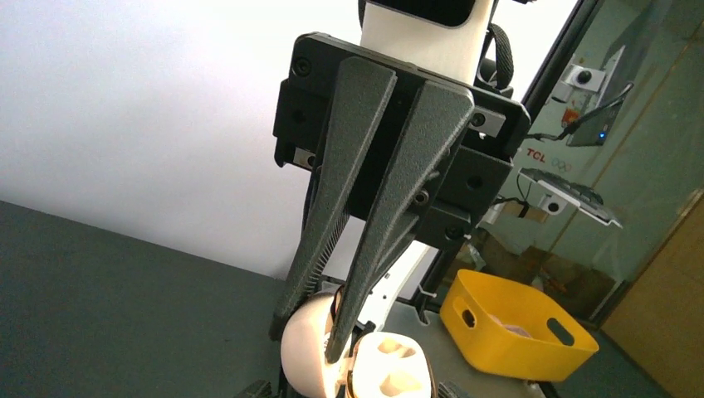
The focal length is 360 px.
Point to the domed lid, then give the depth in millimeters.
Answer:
(303, 368), 92 millimeters

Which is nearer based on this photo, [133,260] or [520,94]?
[133,260]

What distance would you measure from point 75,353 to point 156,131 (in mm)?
383

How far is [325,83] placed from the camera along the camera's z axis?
0.466 ft

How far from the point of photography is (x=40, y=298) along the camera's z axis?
474 millimetres

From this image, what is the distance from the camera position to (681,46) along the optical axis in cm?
242.5

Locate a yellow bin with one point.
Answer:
(515,322)

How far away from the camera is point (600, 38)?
7.754 ft

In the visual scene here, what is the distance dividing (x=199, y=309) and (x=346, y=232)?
0.323 m

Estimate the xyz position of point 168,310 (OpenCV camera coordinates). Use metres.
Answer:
(-0.281, 0.164, 0.540)

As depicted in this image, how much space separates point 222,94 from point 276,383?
484 millimetres

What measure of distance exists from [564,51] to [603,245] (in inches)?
117.46

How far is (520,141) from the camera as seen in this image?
0.495 ft

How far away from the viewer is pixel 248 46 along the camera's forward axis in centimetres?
61.6

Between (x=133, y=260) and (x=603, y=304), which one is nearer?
(x=133, y=260)

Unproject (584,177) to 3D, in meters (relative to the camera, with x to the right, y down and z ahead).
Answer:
(1.751, -0.189, 2.740)

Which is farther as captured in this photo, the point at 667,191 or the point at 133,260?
the point at 667,191

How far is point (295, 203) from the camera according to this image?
0.733 m

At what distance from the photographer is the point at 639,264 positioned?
310.2 centimetres
